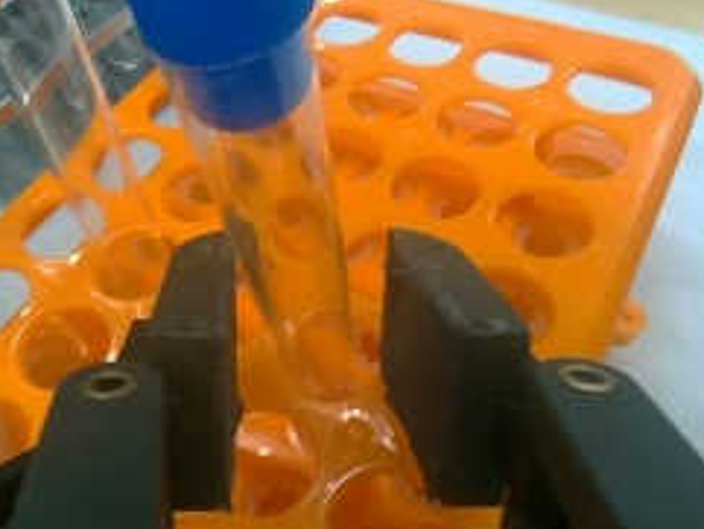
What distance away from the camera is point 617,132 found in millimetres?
145

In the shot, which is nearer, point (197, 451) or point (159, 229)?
point (197, 451)

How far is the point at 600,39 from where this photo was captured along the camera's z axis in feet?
0.544

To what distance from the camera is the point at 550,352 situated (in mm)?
112

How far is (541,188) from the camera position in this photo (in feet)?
0.445

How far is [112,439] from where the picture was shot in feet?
0.188

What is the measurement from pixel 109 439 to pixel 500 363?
4.4cm

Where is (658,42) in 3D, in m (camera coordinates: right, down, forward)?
(0.109, -0.080, 0.249)

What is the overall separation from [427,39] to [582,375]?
119 mm

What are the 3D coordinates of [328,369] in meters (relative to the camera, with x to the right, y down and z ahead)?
(-0.004, 0.015, 0.092)

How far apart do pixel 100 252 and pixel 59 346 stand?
2.0 cm

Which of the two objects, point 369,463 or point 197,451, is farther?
point 369,463

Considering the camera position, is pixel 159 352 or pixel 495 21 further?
pixel 495 21

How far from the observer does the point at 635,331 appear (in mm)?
155

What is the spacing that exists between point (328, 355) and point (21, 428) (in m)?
0.059

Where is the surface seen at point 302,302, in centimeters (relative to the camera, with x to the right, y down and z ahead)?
(-0.6, 0.5, 7.7)

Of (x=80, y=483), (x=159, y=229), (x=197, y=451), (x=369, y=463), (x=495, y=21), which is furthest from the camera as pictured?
(x=495, y=21)

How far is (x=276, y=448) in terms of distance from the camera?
0.336 ft

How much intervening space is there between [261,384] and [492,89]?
0.092 m

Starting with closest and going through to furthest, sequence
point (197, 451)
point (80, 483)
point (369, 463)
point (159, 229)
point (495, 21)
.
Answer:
point (80, 483) < point (197, 451) < point (369, 463) < point (159, 229) < point (495, 21)

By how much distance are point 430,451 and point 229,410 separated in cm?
2.6

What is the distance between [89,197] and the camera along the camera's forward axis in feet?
0.356

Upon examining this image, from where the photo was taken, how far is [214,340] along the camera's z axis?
0.070 meters
